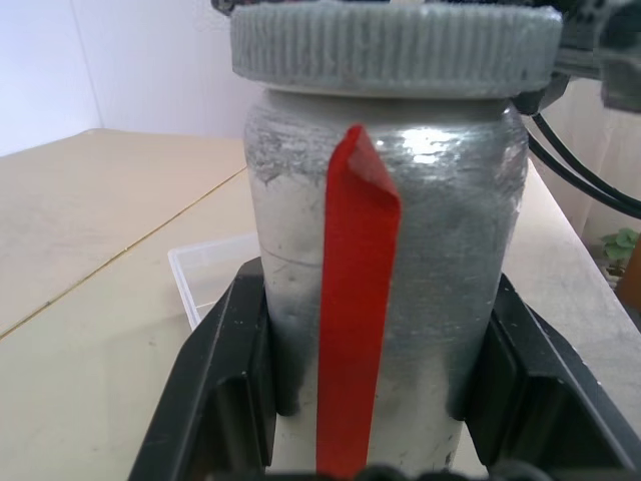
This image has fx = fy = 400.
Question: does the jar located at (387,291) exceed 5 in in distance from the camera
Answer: no

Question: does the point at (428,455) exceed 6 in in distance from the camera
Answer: no

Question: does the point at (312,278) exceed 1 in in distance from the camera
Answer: yes

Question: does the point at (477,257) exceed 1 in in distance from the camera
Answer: yes

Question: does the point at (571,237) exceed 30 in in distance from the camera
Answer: no

